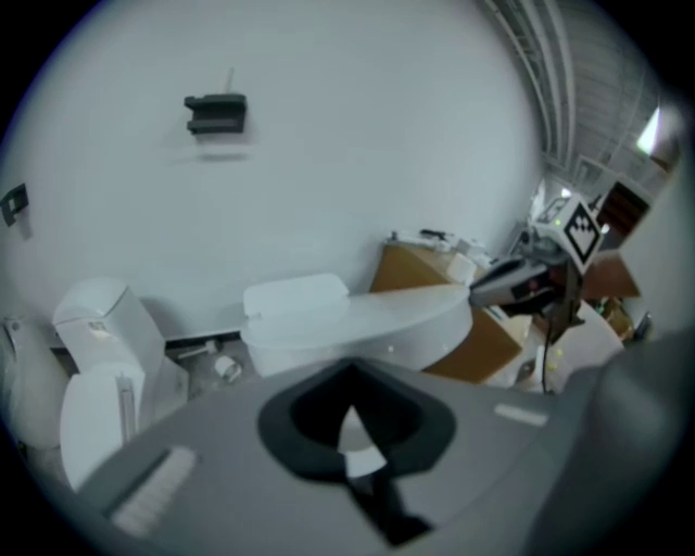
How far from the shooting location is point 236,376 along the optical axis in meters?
0.689

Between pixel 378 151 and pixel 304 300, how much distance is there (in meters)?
0.683

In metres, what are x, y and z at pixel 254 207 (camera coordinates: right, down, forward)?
(-0.344, -0.261, 0.521)

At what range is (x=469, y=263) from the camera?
0.616 meters

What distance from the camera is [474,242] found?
112.7cm

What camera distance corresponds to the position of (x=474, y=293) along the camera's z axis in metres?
0.178

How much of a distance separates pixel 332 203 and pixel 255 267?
17.11 inches

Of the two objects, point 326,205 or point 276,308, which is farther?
point 326,205

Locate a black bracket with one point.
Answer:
[217, 112]

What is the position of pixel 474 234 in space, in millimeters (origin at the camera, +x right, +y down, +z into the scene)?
(1300, -471, 1423)

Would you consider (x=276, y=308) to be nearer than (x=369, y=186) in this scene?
Yes

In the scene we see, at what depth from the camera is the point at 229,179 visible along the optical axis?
42.4 cm

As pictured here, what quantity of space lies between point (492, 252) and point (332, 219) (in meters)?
2.804

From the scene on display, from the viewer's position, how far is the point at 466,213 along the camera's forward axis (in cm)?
114.5

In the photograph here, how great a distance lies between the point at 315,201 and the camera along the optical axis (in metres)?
0.613

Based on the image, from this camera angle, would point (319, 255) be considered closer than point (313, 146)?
No

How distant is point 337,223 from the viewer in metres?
0.718

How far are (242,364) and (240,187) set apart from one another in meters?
0.874
